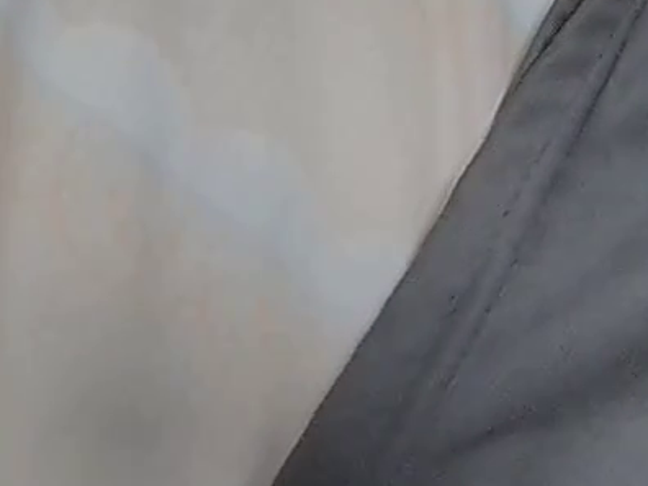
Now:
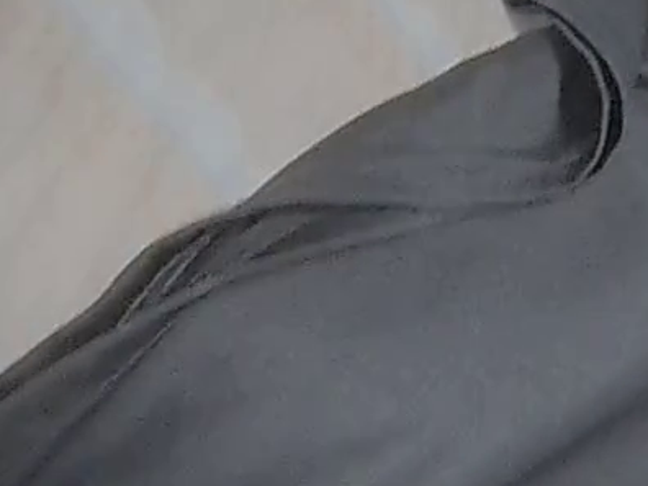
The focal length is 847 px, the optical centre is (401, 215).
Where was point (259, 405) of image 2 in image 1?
out of view
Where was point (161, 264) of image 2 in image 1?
out of view
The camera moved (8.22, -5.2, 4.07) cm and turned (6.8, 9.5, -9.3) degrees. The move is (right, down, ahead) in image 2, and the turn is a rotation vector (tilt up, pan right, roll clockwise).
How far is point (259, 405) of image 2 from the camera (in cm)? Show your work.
Same point in image 1: out of view, so can't triangulate
Depth: about 16.8 cm
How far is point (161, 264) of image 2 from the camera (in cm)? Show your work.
Same point in image 1: out of view, so can't triangulate
Depth: about 16.3 cm
